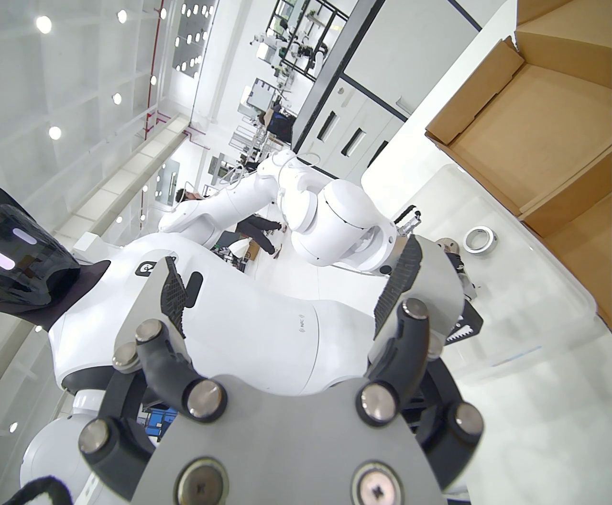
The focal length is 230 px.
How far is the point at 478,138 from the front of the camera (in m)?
0.44

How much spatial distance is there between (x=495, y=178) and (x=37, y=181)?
17.427ft

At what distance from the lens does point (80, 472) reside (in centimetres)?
22.7

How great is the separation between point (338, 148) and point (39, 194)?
15.995 ft

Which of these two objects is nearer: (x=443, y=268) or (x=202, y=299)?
(x=443, y=268)

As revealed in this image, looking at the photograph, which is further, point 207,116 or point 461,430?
point 207,116

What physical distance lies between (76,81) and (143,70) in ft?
4.74

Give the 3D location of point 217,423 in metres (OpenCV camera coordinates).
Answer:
(-0.017, 0.042, 0.052)

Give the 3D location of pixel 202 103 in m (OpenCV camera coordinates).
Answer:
(-1.847, -2.928, 4.666)

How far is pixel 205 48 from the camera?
13.687 ft

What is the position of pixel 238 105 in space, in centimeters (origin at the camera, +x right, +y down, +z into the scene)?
(-109.7, -281.8, 458.1)

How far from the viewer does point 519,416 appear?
25.1cm

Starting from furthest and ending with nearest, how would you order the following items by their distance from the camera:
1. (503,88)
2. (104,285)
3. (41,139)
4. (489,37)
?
(41,139)
(489,37)
(503,88)
(104,285)

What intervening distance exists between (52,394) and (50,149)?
4.42 meters

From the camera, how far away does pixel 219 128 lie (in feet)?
16.16

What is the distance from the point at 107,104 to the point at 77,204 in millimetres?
1907

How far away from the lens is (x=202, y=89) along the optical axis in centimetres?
451.4

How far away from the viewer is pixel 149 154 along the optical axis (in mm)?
4794

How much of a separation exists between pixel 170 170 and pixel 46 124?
2271 millimetres

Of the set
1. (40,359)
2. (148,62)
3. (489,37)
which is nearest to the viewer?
(489,37)

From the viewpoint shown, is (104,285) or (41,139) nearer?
(104,285)

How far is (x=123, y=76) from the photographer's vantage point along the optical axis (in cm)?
404.8

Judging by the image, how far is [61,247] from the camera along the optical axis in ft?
1.32
